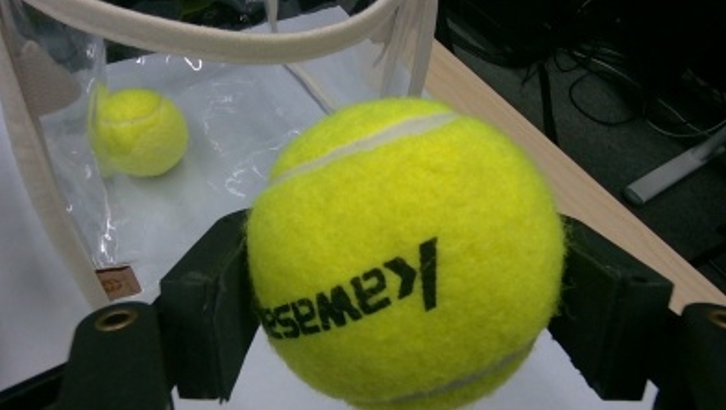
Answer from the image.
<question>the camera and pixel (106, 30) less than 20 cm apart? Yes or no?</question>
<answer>yes</answer>
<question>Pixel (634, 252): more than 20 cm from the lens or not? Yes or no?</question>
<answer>yes</answer>
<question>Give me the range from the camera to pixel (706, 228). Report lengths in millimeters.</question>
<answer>1211 mm</answer>
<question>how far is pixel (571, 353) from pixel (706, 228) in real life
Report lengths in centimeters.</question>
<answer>150.8 cm</answer>
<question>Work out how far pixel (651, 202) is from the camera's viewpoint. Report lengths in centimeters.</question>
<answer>124.6 cm</answer>
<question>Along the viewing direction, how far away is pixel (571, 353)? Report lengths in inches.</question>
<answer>3.2 in</answer>
